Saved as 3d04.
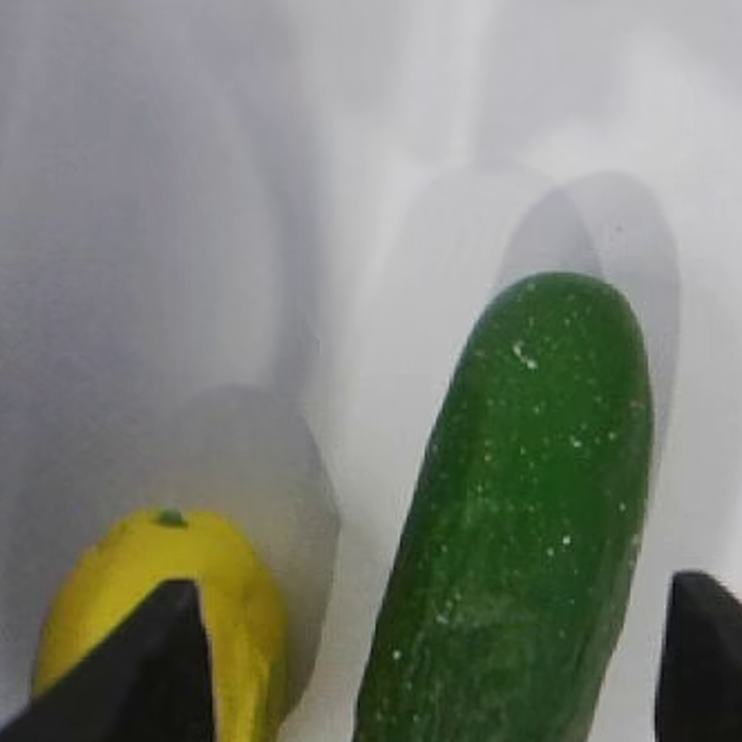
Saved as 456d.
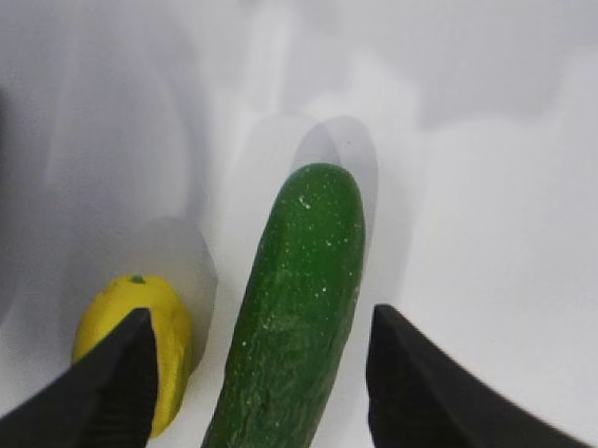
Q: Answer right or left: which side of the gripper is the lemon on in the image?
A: Left.
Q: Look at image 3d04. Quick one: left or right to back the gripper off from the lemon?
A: Right.
